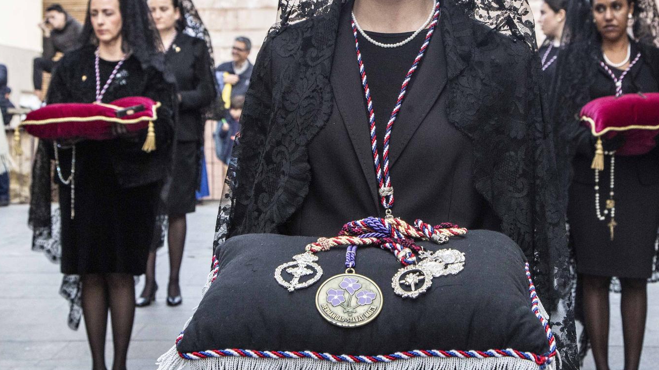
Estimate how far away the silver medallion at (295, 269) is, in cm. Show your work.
Edge pixels: (279, 283), (318, 258)
True span ≈ 9.3 cm
Span in pixels = √((318 - 279)² + (283 - 258)²) = 46 px
Focal length ≈ 910 px
Distance from the camera = focal length · true span / span in pixels = 910 · 9.3 / 46 = 184.0 cm
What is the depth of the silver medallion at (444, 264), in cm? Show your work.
Edge pixels: (418, 266), (465, 258)
True span ≈ 9.7 cm
Span in pixels = √((465 - 418)² + (266 - 258)²) = 48 px
Distance from the camera = focal length · true span / span in pixels = 910 · 9.7 / 48 = 183.9 cm
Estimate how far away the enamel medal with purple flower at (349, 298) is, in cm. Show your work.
Edge pixels: (315, 298), (382, 298)
True span ≈ 12.9 cm
Span in pixels = 382 - 315 = 67 px
Distance from the camera = focal length · true span / span in pixels = 910 · 12.9 / 67 = 175.2 cm
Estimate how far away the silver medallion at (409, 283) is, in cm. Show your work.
Edge pixels: (391, 281), (431, 281)
True span ≈ 7.8 cm
Span in pixels = 431 - 391 = 40 px
Distance from the camera = focal length · true span / span in pixels = 910 · 7.8 / 40 = 177.4 cm
